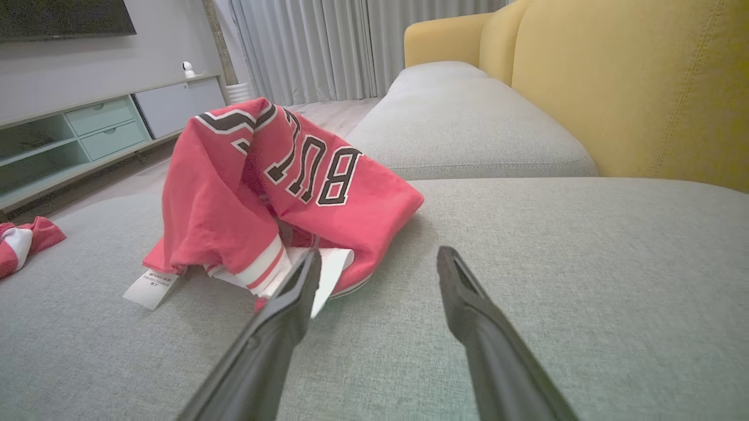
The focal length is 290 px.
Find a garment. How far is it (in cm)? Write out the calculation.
Position in the image: (264, 173)
Edge pixels: (168, 172), (394, 234)
Span in the image = √((394 - 168)² + (234 - 172)²) = 234 px
Actual span ≈ 15.4 cm
Depth = focal length × actual span / span in the image = 290 × 15.4 / 234 = 19.1 cm
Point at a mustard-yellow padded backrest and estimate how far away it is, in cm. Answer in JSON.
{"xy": [630, 68], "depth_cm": 47.6}
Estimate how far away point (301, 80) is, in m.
3.517
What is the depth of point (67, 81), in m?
1.758
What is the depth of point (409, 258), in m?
0.242
